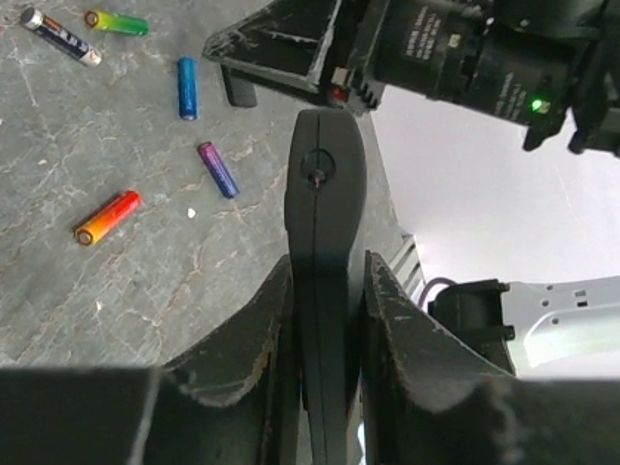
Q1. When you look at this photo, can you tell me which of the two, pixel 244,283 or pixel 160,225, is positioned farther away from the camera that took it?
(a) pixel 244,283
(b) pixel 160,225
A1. a

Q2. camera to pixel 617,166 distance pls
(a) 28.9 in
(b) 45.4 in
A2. a

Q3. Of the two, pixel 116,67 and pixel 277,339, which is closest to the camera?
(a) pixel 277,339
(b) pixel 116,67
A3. a

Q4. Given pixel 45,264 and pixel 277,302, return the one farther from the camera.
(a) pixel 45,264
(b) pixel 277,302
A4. a

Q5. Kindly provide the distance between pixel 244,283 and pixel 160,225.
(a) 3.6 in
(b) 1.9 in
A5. a

